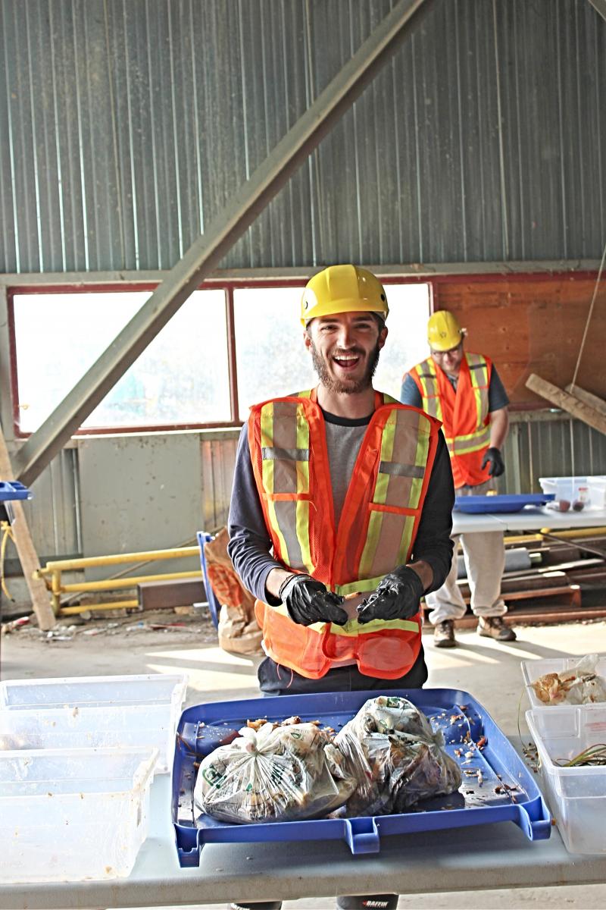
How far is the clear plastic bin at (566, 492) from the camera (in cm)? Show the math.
Opposite edges: (541, 490), (588, 489)
Physical size ≈ 30.5 cm
Size in the image = √((588 − 541)² + (490 − 489)²) = 47 px
Focal length ≈ 1000 px
Depth = focal length × physical size ÷ size in the image = 1000 × 30.5 ÷ 47 = 648.9 cm
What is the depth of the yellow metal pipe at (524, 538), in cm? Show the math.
Opposite edges: (504, 537), (543, 537)
Physical size ≈ 35.3 cm
Size in the image = 543 − 504 = 39 px
Depth = focal length × physical size ÷ size in the image = 1000 × 35.3 ÷ 39 = 905.1 cm
